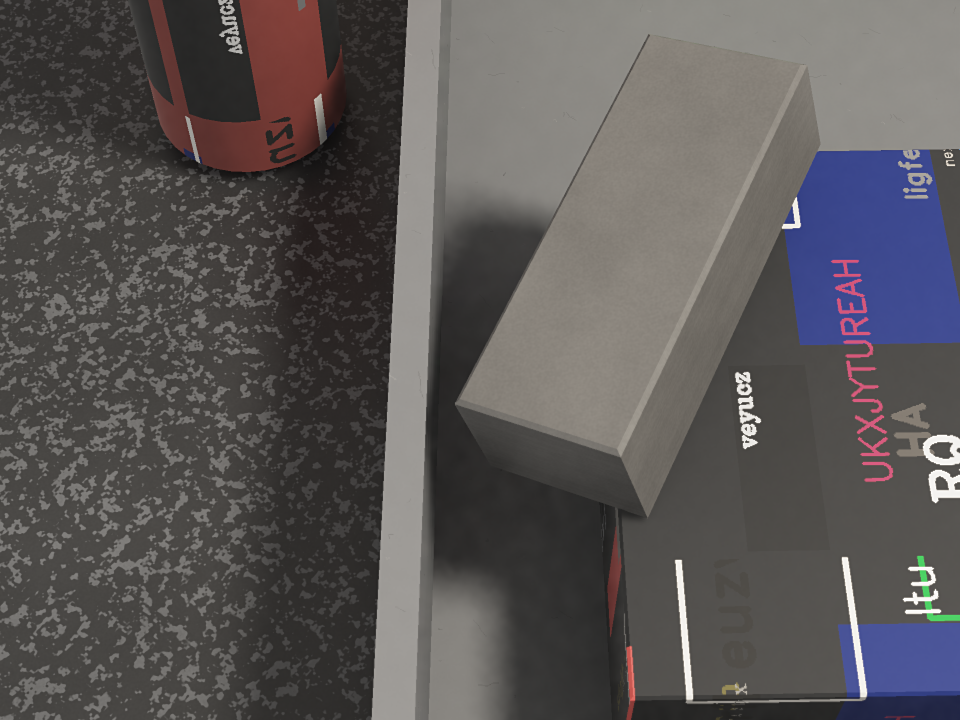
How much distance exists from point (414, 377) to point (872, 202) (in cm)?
14.6

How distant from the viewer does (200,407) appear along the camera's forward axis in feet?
1.710

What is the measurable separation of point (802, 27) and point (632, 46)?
0.061 metres

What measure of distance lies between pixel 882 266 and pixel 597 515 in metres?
0.109

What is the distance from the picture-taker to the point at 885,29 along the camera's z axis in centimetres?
59.7

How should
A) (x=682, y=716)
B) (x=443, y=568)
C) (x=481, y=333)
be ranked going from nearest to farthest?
1. (x=682, y=716)
2. (x=443, y=568)
3. (x=481, y=333)

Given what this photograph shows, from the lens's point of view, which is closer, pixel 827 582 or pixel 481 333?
pixel 827 582

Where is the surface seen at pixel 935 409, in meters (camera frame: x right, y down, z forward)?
(0.121, 0.013, 0.447)

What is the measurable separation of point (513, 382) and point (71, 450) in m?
0.165

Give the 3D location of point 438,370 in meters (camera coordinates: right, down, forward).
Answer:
(-0.013, 0.003, 0.513)

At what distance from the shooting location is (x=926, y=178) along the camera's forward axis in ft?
1.601

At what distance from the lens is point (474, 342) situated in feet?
1.737

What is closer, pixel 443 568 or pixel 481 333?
pixel 443 568

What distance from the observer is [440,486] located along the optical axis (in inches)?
19.79

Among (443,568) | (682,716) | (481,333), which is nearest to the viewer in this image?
(682,716)

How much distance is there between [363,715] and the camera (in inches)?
18.45

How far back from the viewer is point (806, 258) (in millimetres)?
473

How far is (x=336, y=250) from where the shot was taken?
55.2 cm

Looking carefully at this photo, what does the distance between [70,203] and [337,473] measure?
0.454 feet

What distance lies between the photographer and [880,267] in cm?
47.2

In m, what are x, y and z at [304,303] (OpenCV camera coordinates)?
(-0.056, -0.018, 0.541)
